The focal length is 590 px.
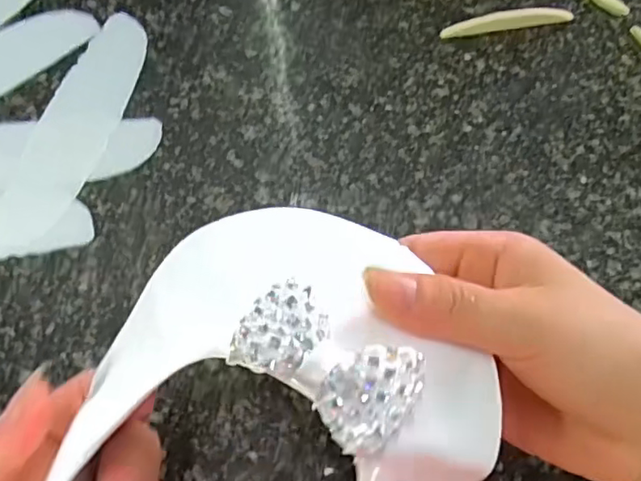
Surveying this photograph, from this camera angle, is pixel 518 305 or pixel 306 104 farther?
pixel 306 104

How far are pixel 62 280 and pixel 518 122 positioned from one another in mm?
260

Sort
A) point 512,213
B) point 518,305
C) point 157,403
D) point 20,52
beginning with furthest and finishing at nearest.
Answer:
point 20,52, point 512,213, point 157,403, point 518,305

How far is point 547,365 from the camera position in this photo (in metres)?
0.190

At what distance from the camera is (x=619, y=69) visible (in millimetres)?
341

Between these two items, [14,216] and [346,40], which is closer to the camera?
[14,216]

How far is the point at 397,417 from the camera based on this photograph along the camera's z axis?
0.573ft

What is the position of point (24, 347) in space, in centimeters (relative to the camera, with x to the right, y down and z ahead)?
(-14.4, 5.2, 29.7)

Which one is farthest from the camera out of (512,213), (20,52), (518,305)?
(20,52)

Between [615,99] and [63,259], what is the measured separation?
318mm

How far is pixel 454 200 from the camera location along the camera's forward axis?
31.8cm

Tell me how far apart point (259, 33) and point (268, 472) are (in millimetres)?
242

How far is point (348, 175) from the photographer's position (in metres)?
0.323

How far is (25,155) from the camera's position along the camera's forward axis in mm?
330

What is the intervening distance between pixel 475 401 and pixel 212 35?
264 mm

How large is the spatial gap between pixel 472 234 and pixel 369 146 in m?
0.119

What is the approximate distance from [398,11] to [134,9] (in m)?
0.158

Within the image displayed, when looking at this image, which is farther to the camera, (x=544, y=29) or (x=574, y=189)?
(x=544, y=29)

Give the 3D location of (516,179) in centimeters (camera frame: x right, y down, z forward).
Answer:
(10.8, -3.3, 32.1)

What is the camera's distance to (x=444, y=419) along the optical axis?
18.5cm

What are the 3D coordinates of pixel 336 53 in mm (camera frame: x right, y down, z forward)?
(10, -110, 348)

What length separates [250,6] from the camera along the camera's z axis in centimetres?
35.8

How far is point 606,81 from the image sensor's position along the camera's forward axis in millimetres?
339
